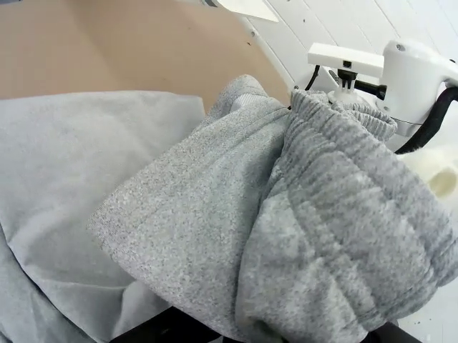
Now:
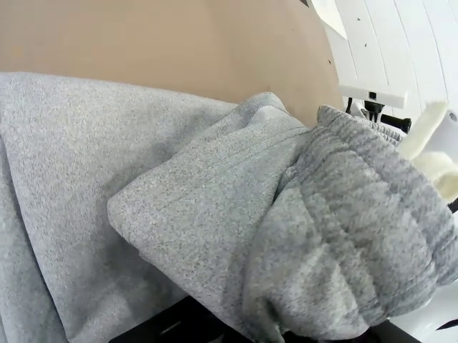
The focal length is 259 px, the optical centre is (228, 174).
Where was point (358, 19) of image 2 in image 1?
[288, 0]
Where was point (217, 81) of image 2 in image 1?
[109, 83]
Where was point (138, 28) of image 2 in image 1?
[45, 68]
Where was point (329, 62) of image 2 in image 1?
[248, 44]
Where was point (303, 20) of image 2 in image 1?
[203, 18]
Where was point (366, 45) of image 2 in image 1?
[304, 20]
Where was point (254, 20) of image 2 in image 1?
[141, 34]
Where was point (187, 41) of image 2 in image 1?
[81, 65]
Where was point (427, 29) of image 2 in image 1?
out of view
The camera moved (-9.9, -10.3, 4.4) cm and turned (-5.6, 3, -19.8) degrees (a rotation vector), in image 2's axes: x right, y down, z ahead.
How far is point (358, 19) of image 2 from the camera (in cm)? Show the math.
In image 1: (288, 0)
Lens distortion: too large to triangulate
Estimated depth ~ 123.3 cm
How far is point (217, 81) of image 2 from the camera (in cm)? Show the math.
In image 1: (109, 83)
Lens distortion: too large to triangulate
Estimated depth ~ 21.8 cm
